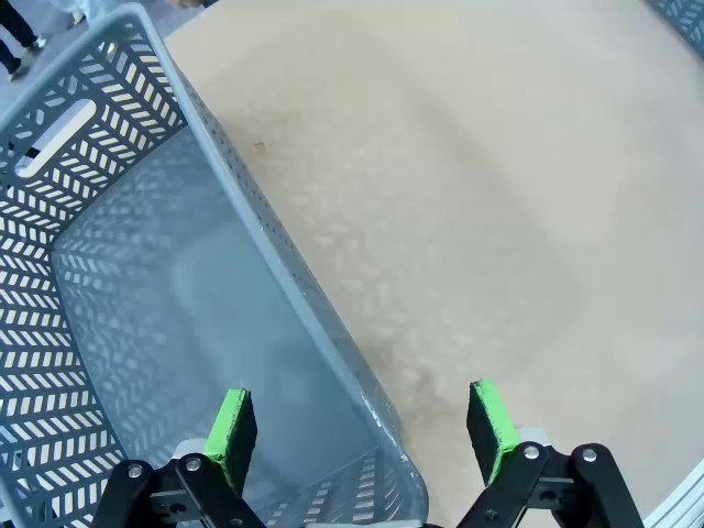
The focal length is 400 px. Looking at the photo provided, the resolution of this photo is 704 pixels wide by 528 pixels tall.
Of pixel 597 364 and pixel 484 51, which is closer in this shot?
pixel 597 364

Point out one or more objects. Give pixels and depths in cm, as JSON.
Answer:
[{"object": "empty grey basket", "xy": [122, 253], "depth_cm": 28.0}]

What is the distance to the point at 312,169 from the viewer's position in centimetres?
27.3

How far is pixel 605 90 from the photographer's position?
0.831ft

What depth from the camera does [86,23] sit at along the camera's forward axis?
1.629 metres

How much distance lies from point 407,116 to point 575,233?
5.69 inches

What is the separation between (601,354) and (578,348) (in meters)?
0.019

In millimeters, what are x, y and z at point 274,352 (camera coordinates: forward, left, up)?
(252, 49, -56)

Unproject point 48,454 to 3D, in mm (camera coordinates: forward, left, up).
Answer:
(185, 198, -124)

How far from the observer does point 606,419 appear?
8.51 inches

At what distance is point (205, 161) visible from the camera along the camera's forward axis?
28.2 centimetres

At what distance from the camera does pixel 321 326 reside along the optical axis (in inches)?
5.06

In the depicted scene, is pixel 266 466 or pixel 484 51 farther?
pixel 484 51

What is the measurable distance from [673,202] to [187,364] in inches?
15.10

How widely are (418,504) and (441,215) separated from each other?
18.5 centimetres

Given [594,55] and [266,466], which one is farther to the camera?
[594,55]

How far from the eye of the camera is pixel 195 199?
0.911ft

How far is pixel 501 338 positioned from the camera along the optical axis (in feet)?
0.777
